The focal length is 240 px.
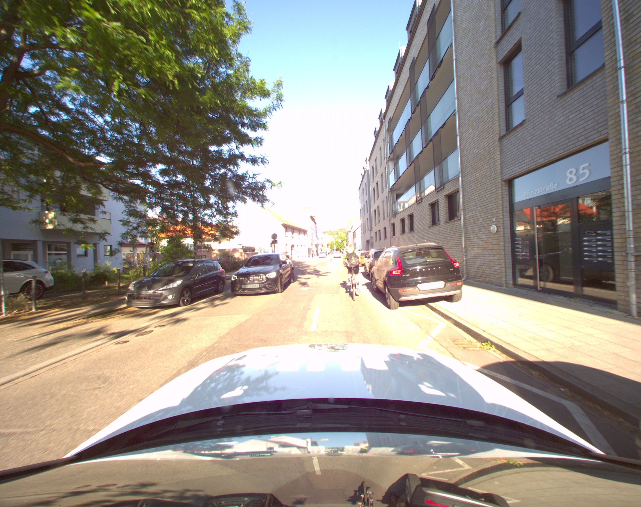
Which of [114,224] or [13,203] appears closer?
[13,203]

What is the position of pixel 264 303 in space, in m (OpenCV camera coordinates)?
(-1.89, 1.59, 7.51)

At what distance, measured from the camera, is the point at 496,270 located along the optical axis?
7.84m

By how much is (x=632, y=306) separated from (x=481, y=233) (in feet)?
15.3

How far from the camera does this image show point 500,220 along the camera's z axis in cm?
758

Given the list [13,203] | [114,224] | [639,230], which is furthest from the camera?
[114,224]

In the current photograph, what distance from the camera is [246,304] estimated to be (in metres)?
7.52

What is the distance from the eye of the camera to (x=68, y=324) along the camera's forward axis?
584cm

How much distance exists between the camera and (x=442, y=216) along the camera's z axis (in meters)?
11.7

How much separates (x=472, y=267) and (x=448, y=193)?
3808mm

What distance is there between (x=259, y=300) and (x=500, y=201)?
27.4 feet

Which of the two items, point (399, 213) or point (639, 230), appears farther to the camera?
point (399, 213)

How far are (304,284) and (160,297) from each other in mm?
5694

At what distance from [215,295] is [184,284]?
85.4 inches

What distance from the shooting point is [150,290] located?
718 centimetres

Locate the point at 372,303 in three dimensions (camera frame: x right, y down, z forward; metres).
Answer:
(1.41, 1.51, 7.09)

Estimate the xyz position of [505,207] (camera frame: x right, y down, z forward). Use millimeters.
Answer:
(5637, -1370, 7488)

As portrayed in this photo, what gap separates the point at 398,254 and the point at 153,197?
10.6 m

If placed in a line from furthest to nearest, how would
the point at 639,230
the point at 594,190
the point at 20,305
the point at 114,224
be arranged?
the point at 114,224 > the point at 20,305 > the point at 594,190 > the point at 639,230

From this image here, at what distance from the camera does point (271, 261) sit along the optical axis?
1283cm

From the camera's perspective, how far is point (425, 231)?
46.2ft

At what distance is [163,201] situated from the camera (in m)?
12.3

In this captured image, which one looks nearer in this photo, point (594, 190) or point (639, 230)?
point (639, 230)
